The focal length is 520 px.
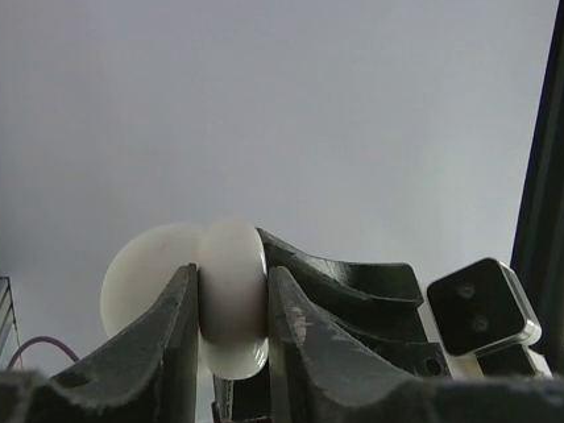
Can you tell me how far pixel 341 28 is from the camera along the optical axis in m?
0.775

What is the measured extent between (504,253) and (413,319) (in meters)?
0.842

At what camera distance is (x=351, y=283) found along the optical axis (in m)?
0.225

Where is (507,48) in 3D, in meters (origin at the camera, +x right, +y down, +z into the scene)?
(0.373, -0.271, 0.874)

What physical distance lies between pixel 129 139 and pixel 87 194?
0.337 feet

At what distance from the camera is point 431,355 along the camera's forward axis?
23.1cm

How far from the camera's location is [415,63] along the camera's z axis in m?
0.831

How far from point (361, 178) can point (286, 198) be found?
0.434 feet

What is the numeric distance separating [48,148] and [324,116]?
41.4 centimetres

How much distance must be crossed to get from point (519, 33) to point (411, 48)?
0.656 feet

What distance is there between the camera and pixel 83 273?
76.8 centimetres

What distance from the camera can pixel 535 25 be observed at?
2.878 ft

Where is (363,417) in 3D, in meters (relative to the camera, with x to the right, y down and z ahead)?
(0.006, 0.016, 0.041)

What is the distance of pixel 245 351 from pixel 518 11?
2.946 ft

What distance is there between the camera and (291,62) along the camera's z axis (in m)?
0.766

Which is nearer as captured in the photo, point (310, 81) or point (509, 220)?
point (310, 81)

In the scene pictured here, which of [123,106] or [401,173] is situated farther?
[401,173]

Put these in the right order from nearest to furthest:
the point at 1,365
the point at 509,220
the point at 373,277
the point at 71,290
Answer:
1. the point at 373,277
2. the point at 1,365
3. the point at 71,290
4. the point at 509,220

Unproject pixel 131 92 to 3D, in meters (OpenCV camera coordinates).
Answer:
(-0.213, -0.167, 0.707)

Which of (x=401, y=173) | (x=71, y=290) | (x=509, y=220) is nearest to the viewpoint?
(x=71, y=290)

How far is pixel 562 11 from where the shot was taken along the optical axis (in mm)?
2125

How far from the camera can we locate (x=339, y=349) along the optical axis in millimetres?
87

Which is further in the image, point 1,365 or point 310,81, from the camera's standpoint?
point 310,81
